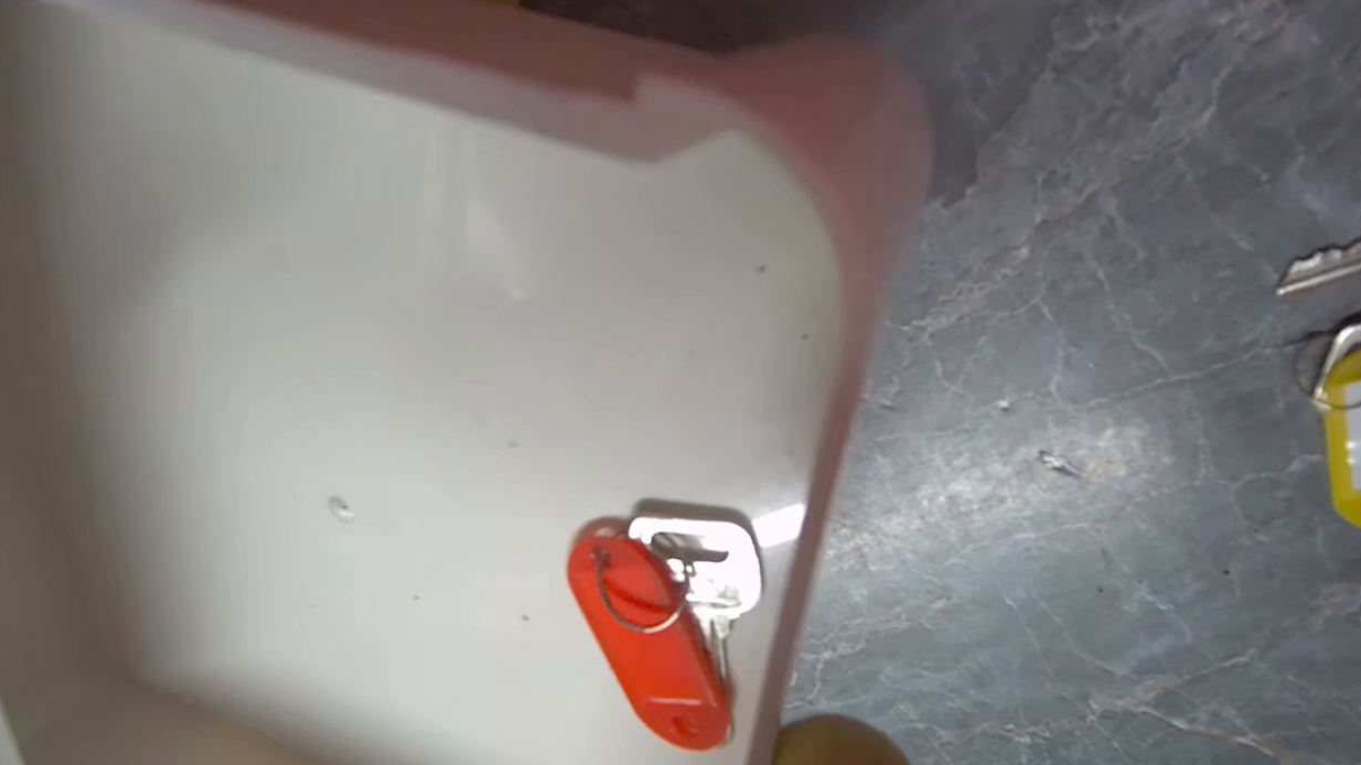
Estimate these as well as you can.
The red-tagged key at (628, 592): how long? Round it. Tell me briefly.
It's 5 centimetres long.
